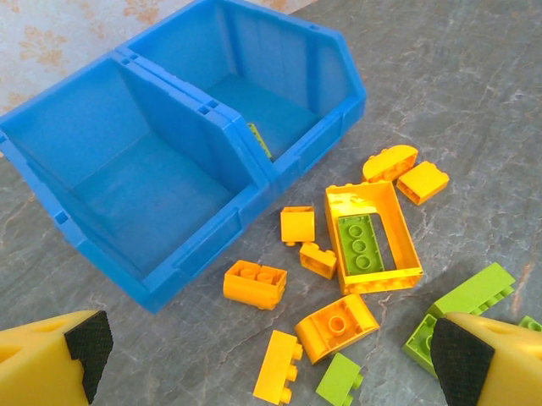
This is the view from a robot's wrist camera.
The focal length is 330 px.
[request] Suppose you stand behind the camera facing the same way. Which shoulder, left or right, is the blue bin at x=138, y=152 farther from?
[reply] Right
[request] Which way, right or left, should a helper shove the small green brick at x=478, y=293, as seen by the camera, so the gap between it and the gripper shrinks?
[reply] Left
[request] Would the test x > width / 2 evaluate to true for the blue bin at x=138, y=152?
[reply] No
